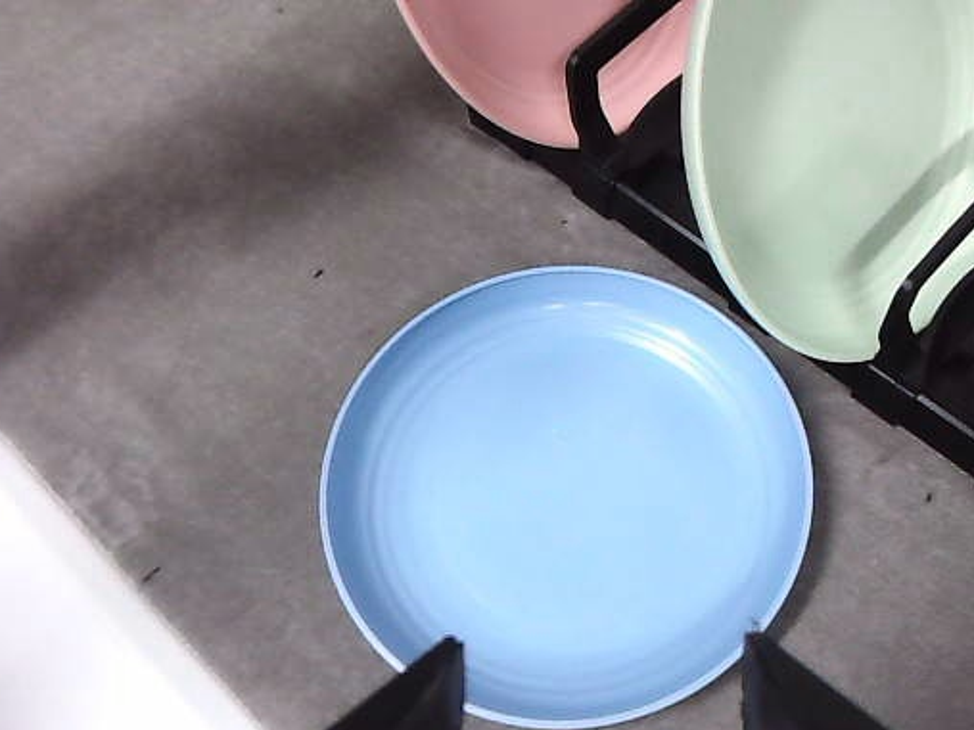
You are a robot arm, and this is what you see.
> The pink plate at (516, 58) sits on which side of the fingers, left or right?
From the hand's current position, the pink plate at (516, 58) is to the left.
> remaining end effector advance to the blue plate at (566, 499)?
The gripper's remaining advance to be level with the blue plate at (566, 499) is 23.4 centimetres.
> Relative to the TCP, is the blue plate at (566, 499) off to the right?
No.
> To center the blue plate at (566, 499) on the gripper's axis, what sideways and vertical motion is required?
Aligning the claw with the blue plate at (566, 499) in the end effector's frame takes 1.4 centimetres to the left and 7.9 centimetres down.
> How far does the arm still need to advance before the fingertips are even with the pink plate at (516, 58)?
The fingertips would draw level with the pink plate at (516, 58) after a forward move of 34.0 centimetres.
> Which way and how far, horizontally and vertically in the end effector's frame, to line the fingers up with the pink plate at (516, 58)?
In the gripper frame, pointing the fingers straight at the pink plate at (516, 58) calls for a shift of 3.8 centimetres to the left and 9.9 centimetres up.
